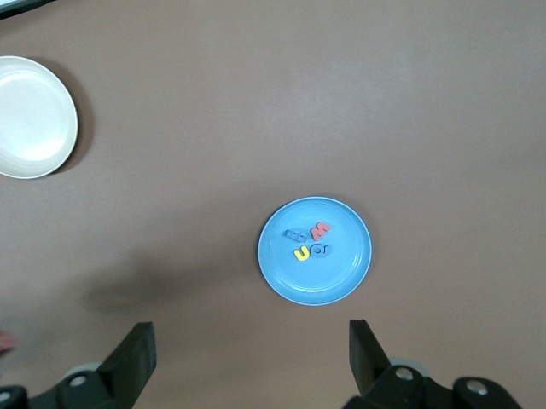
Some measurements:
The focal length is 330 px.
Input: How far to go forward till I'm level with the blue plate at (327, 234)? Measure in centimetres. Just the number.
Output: 42.3
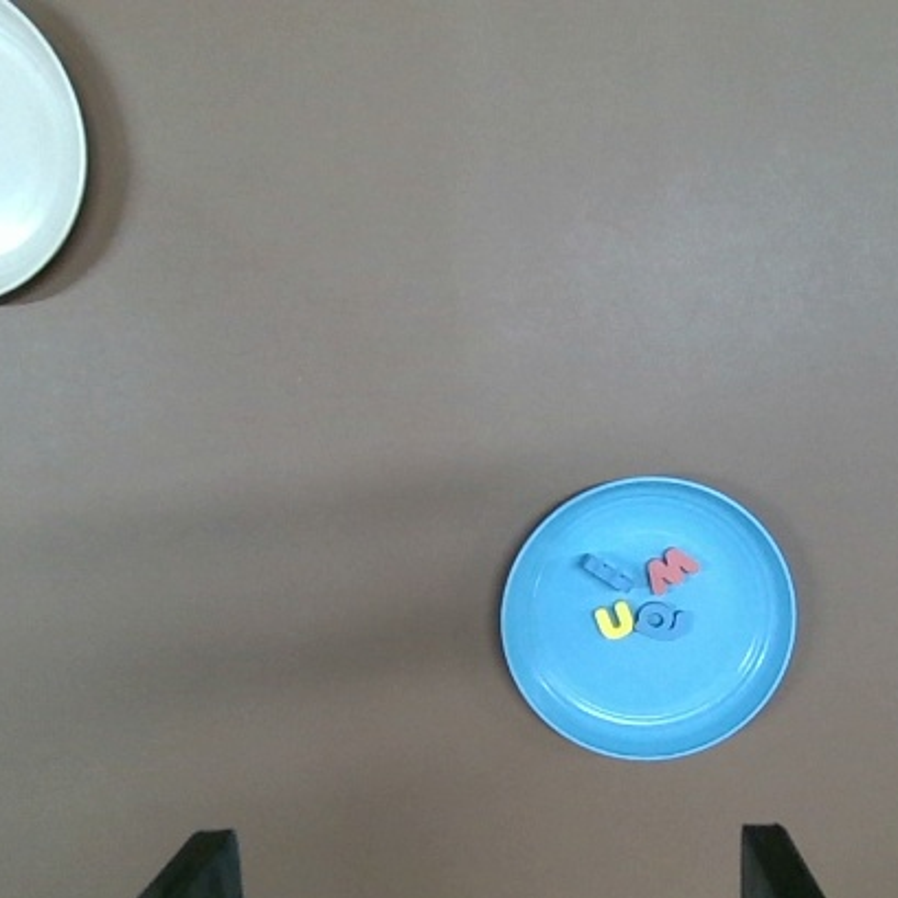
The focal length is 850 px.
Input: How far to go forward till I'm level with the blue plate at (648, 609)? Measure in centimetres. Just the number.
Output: 41.9
